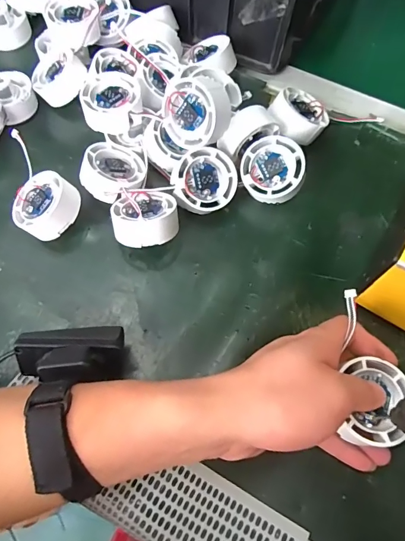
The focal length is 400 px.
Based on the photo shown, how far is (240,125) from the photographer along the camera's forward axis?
348mm

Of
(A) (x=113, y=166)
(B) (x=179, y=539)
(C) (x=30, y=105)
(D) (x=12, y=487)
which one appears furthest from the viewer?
(C) (x=30, y=105)

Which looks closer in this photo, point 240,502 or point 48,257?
point 240,502

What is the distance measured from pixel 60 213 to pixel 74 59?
17.7cm

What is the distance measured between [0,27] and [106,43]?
0.412 feet

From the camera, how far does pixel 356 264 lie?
0.35m

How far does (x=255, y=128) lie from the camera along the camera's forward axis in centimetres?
34.7

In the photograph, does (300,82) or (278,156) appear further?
(300,82)

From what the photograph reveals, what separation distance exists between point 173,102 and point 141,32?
131mm

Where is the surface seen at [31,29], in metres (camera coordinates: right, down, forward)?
(-0.203, -0.286, 0.457)

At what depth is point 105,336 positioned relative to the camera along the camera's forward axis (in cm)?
27.1

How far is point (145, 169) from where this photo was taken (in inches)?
14.07

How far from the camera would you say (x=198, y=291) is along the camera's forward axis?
1.076ft

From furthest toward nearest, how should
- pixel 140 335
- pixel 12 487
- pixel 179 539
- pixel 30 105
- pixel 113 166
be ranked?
pixel 30 105, pixel 113 166, pixel 140 335, pixel 179 539, pixel 12 487

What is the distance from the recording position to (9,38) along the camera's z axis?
17.63 inches

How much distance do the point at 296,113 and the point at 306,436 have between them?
28.0 centimetres

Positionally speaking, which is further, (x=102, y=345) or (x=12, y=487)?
(x=102, y=345)

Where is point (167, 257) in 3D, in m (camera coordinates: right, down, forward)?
(-0.031, -0.011, 0.348)

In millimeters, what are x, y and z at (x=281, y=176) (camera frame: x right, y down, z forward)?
(68, -81, 351)

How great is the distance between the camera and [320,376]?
21.9 centimetres

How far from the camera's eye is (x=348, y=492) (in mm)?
275

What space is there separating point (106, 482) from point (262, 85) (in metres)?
0.40

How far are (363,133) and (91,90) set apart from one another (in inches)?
10.43
